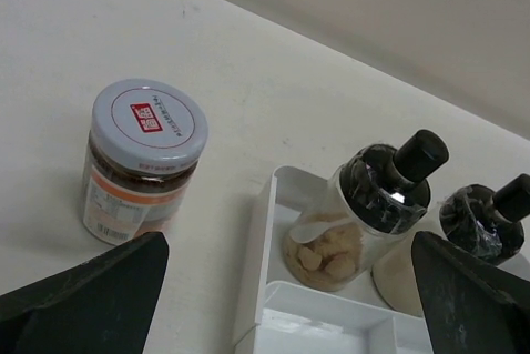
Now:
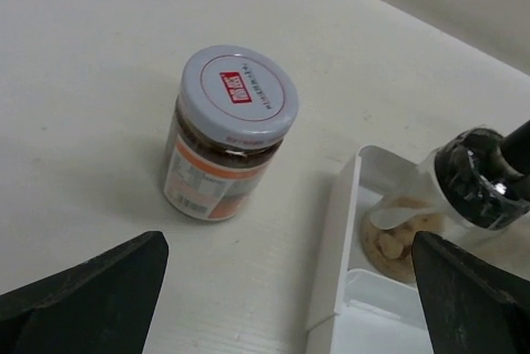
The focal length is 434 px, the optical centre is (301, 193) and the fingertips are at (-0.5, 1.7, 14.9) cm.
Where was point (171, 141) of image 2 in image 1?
[86, 171]
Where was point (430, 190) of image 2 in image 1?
[339, 203]
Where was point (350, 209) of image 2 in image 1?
[268, 226]
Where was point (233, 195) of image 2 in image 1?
[153, 220]
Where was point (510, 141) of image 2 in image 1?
[400, 154]
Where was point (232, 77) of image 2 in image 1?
[142, 108]
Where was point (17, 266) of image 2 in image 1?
out of view
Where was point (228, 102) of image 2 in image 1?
[140, 132]
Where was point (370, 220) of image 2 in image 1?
[290, 235]
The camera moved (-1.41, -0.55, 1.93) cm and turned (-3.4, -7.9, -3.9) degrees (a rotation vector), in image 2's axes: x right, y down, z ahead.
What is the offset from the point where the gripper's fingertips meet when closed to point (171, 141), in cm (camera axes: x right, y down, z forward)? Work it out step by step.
Match in image 1: (86, 171)
Lens distortion: small, but there's too little parallax to triangulate reliably
Depth by eye ~ 23.8 cm
Right of the camera = (x - centre x) * depth / focal length = (171 - 301) * 23.8 / 434 = -7.1 cm
Down from the camera = (y - centre y) * depth / focal length = (141 - 193) * 23.8 / 434 = -2.9 cm
Offset = (right, down, depth) - fingertips = (-7.1, -2.9, 23.8) - (-0.5, 1.7, 14.9) = (-6.6, -4.6, 8.9) cm
Is that point where the fingertips would close? no
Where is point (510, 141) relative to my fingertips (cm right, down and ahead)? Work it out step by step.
Match in image 1: (400, 154)
Lens distortion: small
Without the rotation = (400, 154) rotated by (3.4, 7.9, 3.9) degrees = (470, 135)
Shift in x = 470 - 510 = -40 px
Pixels from centre = 470 - 301 = 169 px
Depth = (focal length * move right - pixels from centre * move ahead) / shift = (434 * (-1.41) - 169 * 1.93) / (-40) = (-611.94 - 326.17) / (-40) = -938.11 / (-40) = 23.5 cm
Right of the camera = (x - centre x) * depth / focal length = (510 - 301) * 23.5 / 434 = 11.3 cm
Down from the camera = (y - centre y) * depth / focal length = (141 - 193) * 23.5 / 434 = -2.8 cm
Offset = (right, down, depth) - fingertips = (11.3, -2.8, 23.5) - (-0.5, 1.7, 14.9) = (11.8, -4.5, 8.6) cm
Is that point where the fingertips would close? no
